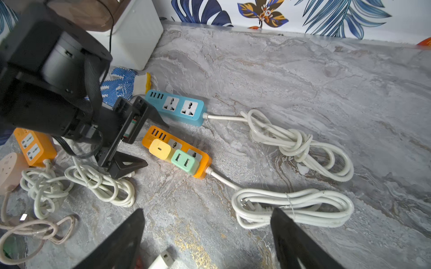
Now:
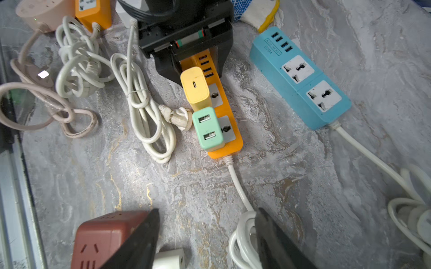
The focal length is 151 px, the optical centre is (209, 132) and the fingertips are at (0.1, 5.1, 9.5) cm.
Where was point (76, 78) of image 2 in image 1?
[46, 201]
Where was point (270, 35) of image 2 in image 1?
[149, 96]
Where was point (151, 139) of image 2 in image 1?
[114, 195]
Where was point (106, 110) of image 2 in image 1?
[79, 207]
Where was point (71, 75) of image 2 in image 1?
[42, 201]
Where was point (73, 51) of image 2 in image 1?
[37, 187]
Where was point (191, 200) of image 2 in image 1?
[156, 217]
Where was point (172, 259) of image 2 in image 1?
[158, 257]
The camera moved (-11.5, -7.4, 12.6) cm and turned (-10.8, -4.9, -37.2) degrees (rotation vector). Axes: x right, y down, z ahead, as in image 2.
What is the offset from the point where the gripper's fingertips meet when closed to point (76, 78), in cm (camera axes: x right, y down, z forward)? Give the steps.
In image 1: (46, 201)
Lens distortion: small
With the camera's turn undone = (46, 201) rotated by (10.8, 4.9, 37.2) degrees = (72, 70)
Shift in y = 70 − 78 = -8 px, too small to triangulate
Estimated depth ≈ 20.6 cm
Right of the camera ≈ -18.2 cm
Down from the camera ≈ -6.9 cm
Offset = (right, down, depth) − fingertips = (-18.2, -6.9, 20.6) − (0.1, 5.1, 9.5) = (-18.3, -12.0, 11.1) cm
Between the fingers? no
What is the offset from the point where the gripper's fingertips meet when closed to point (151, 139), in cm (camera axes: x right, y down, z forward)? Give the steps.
In image 1: (114, 195)
Lens distortion: small, but non-square pixels can throw off triangulation
Estimated depth ≈ 21.6 cm
Right of the camera = (x − centre x) × depth ÷ focal length = (151 − 209) × 21.6 ÷ 151 = -8.3 cm
Down from the camera = (y − centre y) × depth ÷ focal length = (139 − 132) × 21.6 ÷ 151 = 1.0 cm
Offset = (right, down, depth) − fingertips = (-8.3, 1.0, 21.6) − (0.1, 5.1, 9.5) = (-8.4, -4.1, 12.1) cm
Between the fingers? no
